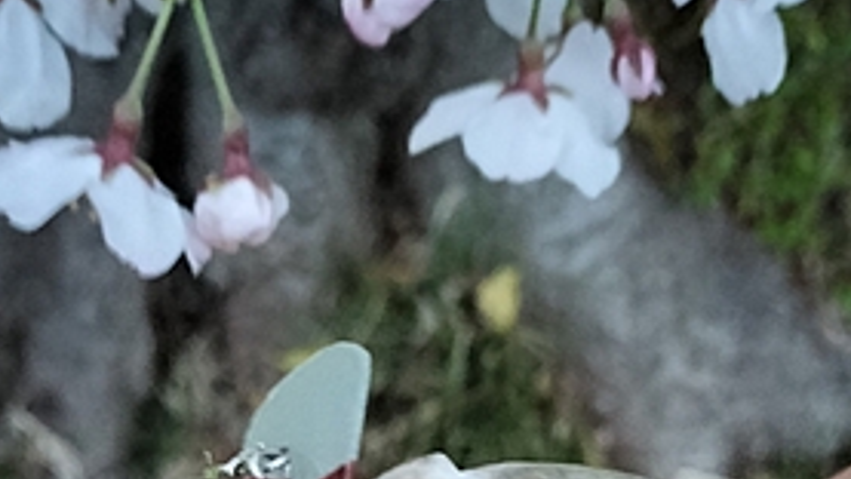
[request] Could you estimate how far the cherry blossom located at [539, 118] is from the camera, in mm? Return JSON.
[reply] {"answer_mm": 309}
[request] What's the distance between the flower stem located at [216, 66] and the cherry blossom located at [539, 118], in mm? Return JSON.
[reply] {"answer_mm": 50}
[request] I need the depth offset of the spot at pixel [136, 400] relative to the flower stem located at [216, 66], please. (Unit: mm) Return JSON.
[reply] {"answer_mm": 144}
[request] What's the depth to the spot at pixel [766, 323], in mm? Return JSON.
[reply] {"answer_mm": 421}
